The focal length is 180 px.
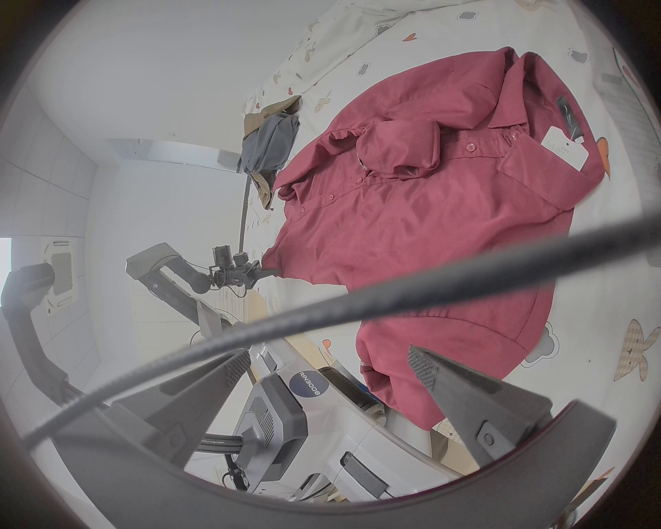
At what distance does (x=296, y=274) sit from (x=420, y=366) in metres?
0.415

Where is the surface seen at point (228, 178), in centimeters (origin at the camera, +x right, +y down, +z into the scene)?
(-201.6, -173.4, 308.0)

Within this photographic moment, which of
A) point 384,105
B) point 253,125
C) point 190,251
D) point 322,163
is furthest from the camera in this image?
point 190,251

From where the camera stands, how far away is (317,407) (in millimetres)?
252

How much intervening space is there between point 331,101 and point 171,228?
133.88 inches

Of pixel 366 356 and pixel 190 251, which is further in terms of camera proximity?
pixel 190 251

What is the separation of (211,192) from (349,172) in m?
3.628

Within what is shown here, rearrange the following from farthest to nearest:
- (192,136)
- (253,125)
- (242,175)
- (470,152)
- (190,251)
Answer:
1. (242,175)
2. (190,251)
3. (192,136)
4. (253,125)
5. (470,152)

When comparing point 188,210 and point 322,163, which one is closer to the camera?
point 322,163

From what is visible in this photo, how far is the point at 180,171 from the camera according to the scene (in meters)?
2.505

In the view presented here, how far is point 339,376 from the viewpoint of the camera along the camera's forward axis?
41.3 cm

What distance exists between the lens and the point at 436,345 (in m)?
0.153

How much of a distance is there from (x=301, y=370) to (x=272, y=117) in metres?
0.809

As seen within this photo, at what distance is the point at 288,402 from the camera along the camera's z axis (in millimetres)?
260

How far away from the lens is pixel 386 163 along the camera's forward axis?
0.205m

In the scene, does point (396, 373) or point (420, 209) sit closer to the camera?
point (396, 373)

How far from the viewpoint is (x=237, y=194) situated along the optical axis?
3178mm

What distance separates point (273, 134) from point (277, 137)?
0.018 meters

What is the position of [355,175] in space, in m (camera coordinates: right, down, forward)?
(0.049, -0.167, 0.311)

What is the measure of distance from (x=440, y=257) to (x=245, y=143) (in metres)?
0.819

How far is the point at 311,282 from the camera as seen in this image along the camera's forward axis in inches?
16.29

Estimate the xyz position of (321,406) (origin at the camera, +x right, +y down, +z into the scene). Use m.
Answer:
(-0.013, 0.240, 0.255)

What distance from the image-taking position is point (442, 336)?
152 millimetres
